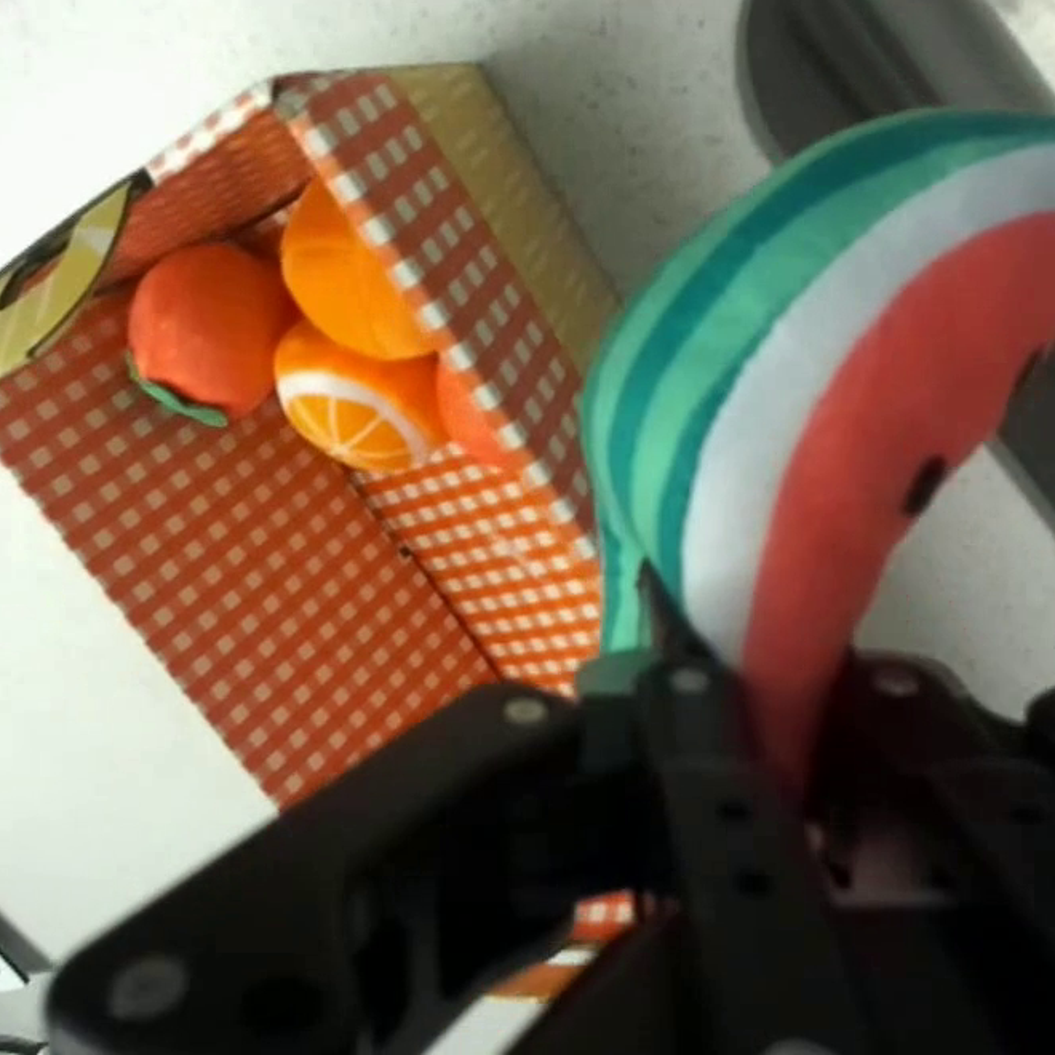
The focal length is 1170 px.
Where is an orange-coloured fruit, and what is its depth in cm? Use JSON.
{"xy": [358, 402], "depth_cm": 34.3}
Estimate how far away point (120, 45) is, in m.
0.371
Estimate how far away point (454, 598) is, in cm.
45.1
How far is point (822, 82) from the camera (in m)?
0.290
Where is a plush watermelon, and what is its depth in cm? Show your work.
Location: (827, 341)
Endpoints: (676, 603), (972, 112)
Size in pixels = √((972 - 676)² + (603 - 112)²) = 573 px
Actual size ≈ 6.3 cm
Distance from the camera = focal length × actual size / size in pixels = 1170 × 6.3 / 573 = 12.9 cm
